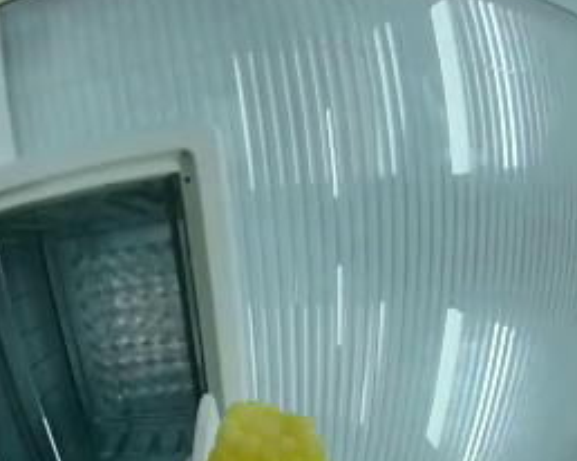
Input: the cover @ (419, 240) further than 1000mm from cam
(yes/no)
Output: No.
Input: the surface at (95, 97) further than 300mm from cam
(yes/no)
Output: Yes.
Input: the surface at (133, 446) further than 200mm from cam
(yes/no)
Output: Yes.
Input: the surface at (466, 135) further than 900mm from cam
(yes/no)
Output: No.
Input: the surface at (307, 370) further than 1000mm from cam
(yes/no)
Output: No.
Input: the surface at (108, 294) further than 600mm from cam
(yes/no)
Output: No.
